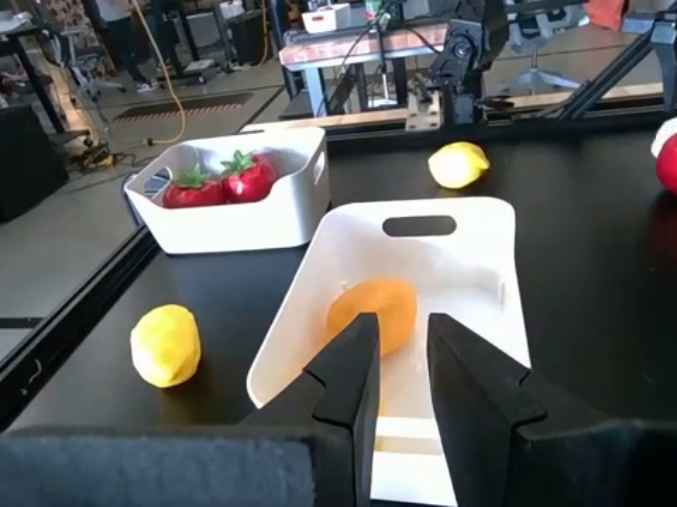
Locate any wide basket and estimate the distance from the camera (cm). <468, 310>, 35 cm
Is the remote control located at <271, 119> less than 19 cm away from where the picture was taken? I don't see a remote control.
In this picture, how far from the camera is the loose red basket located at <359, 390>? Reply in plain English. I can't answer that: there isn't a loose red basket in the photo.
